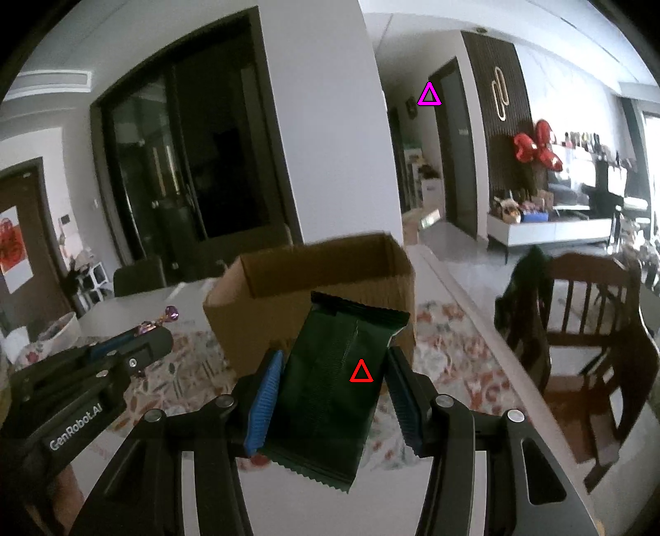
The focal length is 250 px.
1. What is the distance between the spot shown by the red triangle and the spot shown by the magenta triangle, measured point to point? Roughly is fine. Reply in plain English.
Taking depth into account, the spot shown by the red triangle and the spot shown by the magenta triangle are 379 centimetres apart.
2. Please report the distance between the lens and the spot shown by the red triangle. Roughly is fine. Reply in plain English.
The distance between the lens and the spot shown by the red triangle is 11 centimetres.
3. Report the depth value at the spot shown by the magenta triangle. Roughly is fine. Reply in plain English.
As far as I can tell, the spot shown by the magenta triangle is 254 centimetres from the camera.
